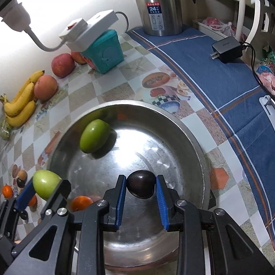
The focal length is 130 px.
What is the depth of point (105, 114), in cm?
18.9
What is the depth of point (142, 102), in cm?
16.8
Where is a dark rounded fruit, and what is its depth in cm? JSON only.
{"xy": [141, 187], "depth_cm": 11.3}
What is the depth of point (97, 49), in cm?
19.4
